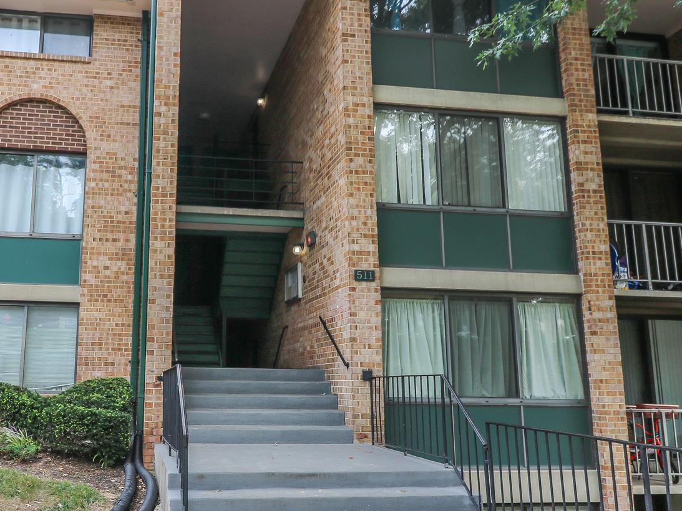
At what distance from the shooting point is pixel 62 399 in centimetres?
900

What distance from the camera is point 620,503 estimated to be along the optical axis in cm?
1017

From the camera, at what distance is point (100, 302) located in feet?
37.1

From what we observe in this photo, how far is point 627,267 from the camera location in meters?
11.5

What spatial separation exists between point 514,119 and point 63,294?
7.57 metres

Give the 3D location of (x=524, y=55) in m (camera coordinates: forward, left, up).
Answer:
(11.19, -2.73, 3.03)

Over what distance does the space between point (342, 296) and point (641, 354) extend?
19.5ft

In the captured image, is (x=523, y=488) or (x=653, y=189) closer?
(x=523, y=488)

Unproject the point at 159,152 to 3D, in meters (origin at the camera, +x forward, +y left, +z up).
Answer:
(9.80, 2.56, 1.44)

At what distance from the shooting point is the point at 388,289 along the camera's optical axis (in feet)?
32.6

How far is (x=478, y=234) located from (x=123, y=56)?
6856 mm

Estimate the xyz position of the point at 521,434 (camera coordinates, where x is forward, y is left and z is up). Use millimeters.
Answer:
(10035, -2401, -2421)

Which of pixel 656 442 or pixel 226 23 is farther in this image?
pixel 226 23

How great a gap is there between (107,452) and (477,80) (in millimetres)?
7434

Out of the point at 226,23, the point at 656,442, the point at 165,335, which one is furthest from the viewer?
the point at 226,23

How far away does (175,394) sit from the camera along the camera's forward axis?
290 inches

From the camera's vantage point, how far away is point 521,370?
10194 millimetres

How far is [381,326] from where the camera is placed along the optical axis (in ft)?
31.8

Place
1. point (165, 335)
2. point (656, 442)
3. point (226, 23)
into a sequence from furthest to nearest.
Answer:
point (226, 23) > point (656, 442) > point (165, 335)

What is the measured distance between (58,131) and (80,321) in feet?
11.0

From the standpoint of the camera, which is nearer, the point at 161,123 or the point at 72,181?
the point at 161,123

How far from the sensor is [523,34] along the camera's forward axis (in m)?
10.6

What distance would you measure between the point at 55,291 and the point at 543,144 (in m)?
7.96
